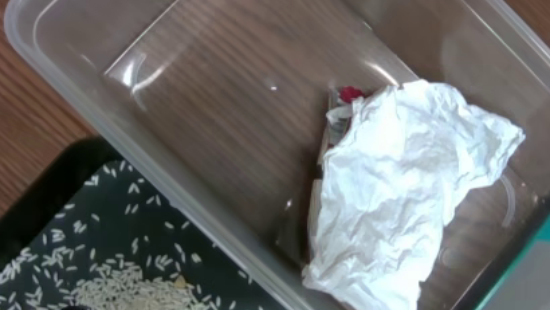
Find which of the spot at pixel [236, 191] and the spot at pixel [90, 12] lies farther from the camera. Ranking the spot at pixel [236, 191] and the spot at pixel [90, 12] by depth, the farther comes out as the spot at pixel [236, 191].
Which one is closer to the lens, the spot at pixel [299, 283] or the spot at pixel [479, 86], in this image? From the camera's viewpoint, the closer of the spot at pixel [299, 283] and the spot at pixel [479, 86] is the spot at pixel [299, 283].
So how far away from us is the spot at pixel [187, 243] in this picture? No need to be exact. Along the camera's viewing axis, the spot at pixel [187, 243] is 11 in out.
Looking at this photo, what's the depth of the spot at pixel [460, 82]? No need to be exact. In camera coordinates, the spot at pixel [460, 82] has a depth of 12 in.
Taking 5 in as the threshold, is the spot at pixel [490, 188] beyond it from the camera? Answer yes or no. yes
